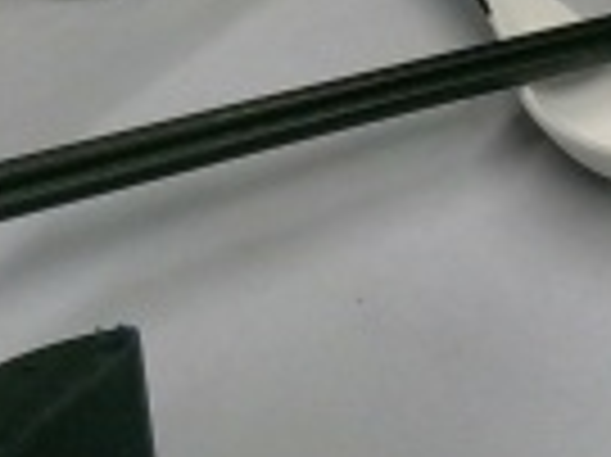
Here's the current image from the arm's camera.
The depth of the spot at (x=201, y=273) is 0.179 metres.
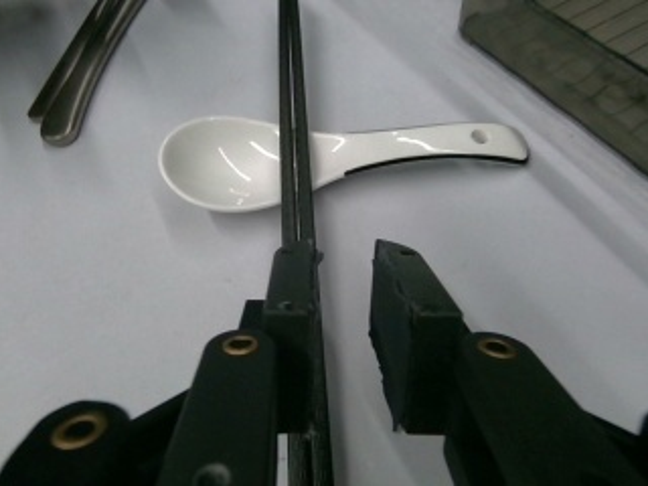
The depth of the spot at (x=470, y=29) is 0.197 metres.
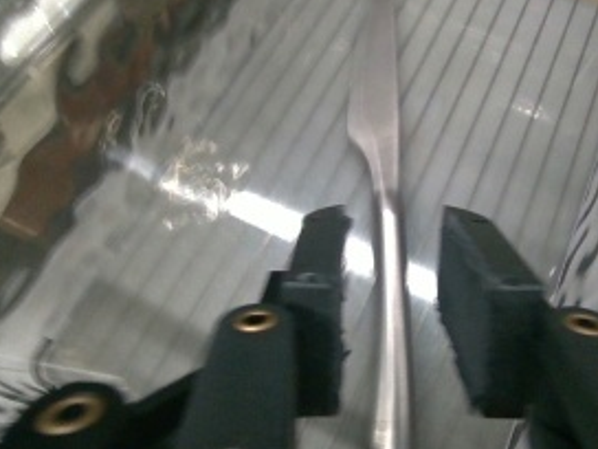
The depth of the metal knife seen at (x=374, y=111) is 0.192 metres.
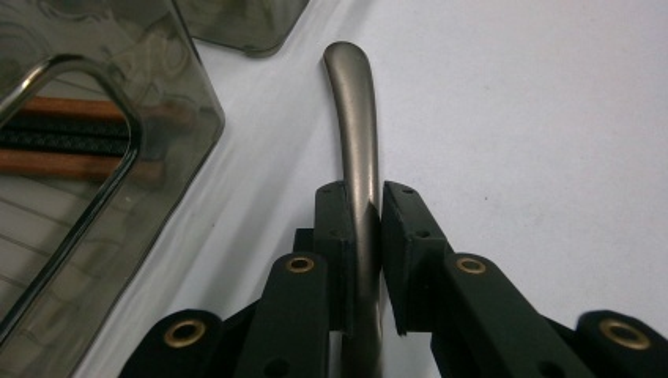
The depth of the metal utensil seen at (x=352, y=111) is 0.119 metres.
